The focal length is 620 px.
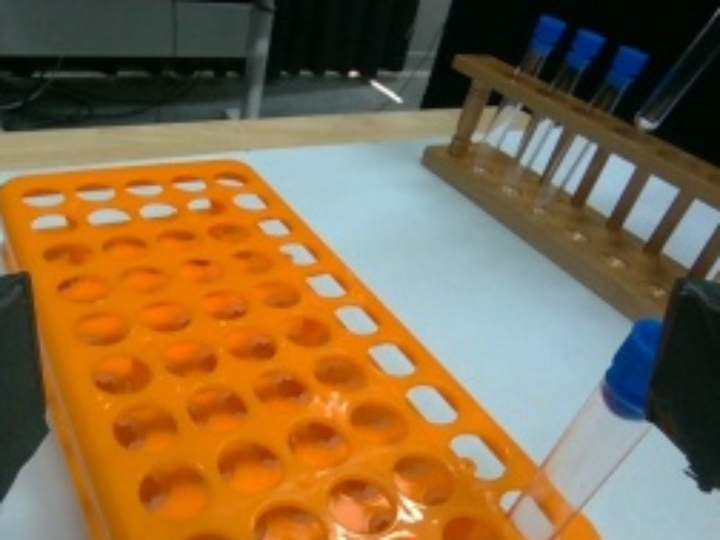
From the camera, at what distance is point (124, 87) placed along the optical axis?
2.055m

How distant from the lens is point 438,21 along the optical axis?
2845 mm

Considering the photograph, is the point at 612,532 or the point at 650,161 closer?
the point at 612,532

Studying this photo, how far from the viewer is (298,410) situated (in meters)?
0.193

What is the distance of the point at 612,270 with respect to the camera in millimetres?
390

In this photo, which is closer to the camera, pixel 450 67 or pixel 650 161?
pixel 650 161

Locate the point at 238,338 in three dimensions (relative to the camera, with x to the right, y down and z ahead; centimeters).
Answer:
(-4.3, 2.4, 21.3)

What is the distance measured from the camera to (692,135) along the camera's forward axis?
1129mm

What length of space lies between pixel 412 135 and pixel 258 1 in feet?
4.448

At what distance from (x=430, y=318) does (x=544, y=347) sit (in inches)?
2.39

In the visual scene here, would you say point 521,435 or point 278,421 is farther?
point 521,435

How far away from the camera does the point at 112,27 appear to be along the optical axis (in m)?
1.587

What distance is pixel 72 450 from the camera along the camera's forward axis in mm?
178

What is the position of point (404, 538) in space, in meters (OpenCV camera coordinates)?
(0.011, 0.070, 0.164)

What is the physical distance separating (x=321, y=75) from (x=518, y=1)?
1361mm

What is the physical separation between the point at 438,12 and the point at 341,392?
2.888 meters

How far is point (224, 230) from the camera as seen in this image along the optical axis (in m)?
0.269

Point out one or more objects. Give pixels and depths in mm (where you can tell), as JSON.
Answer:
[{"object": "wooden rack", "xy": [667, 204]}, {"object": "orange rack", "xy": [252, 404], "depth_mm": 188}]
